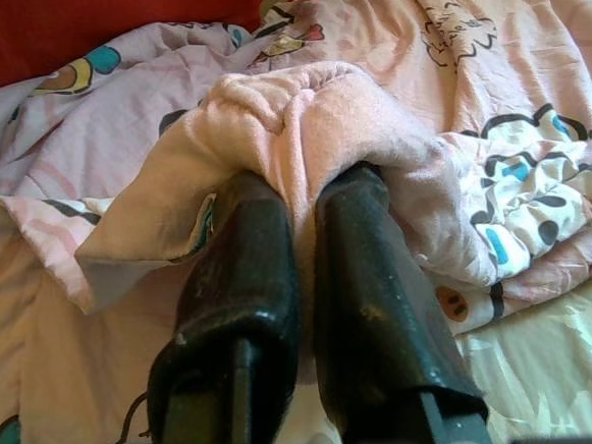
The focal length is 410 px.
Please tell me the depth of the surface at <65, 331> as seen from the camera. In centimetres, please.
28.0 centimetres
Please tell me the depth of the surface at <545, 86> as seen from the camera. In centimetres, please.
49.8 centimetres
Please tell me the depth of the surface at <191, 21> as seen from the camera. In centimetres, please.
55.3 centimetres
Please tell me the depth of the surface at <536, 229> as seen from the camera. In centimetres, please.
33.6 centimetres
Please tell me the depth of the surface at <583, 199> as seen from the camera. In centimetres, please.
34.6 centimetres
Please tell me the depth of the surface at <15, 333> as seen from the camera. In centimetres, please.
27.8 centimetres
